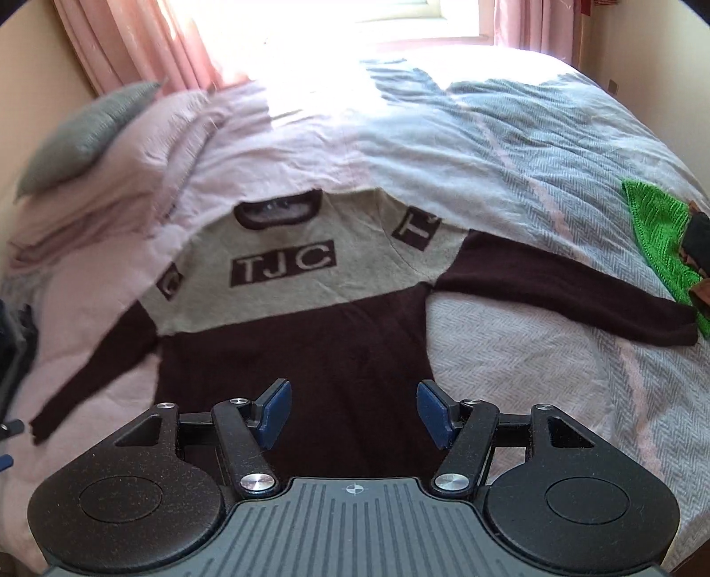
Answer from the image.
Depth ordering question: point (358, 371) in front of the bed near (554, 146) relative to the camera?

Yep

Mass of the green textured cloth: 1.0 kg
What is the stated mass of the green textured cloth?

1.0 kg

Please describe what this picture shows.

A two-tone sweater with lettering on it lies spread out on a bed with pillows and pink curtains nearby, while a black gripper with blue-tipped fingers is visible in the foreground.

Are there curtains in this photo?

Yes, there are curtains.

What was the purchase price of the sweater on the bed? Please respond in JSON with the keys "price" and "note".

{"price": null, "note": "The purchase price cannot be determined from the photo."}

